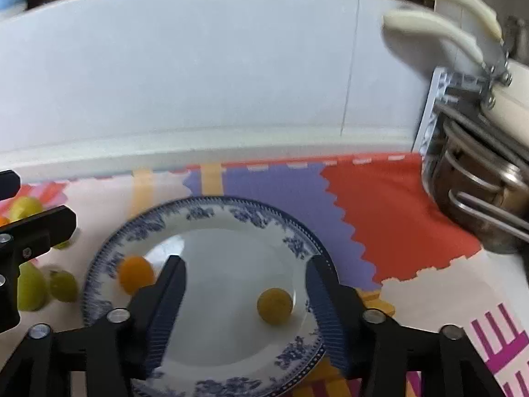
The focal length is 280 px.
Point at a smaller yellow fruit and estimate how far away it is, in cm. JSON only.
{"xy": [274, 306], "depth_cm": 19.4}
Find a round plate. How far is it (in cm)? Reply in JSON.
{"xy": [301, 250], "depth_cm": 25.4}
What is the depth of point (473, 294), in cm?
20.5
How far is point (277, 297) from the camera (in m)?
0.197
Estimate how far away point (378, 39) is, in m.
0.293
